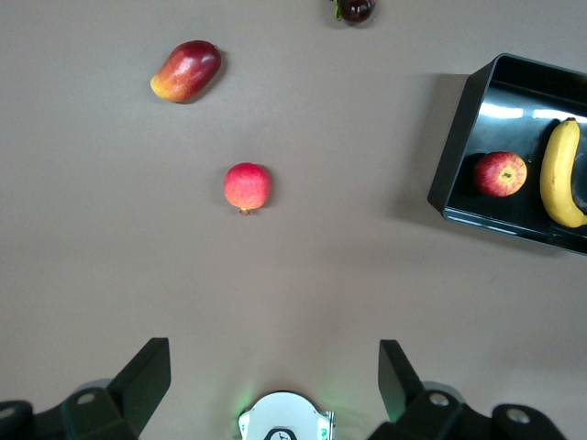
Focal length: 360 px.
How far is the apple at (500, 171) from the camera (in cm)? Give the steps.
Physical size ~ 7.0 cm
Endpoints: (500, 152), (500, 197)
Size in pixels = 197 - 152 = 45 px
Depth = focal length * physical size / size in pixels = 360 * 7.0 / 45 = 56.0 cm
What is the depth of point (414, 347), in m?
0.696
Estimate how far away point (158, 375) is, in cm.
13.9
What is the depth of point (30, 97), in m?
0.608
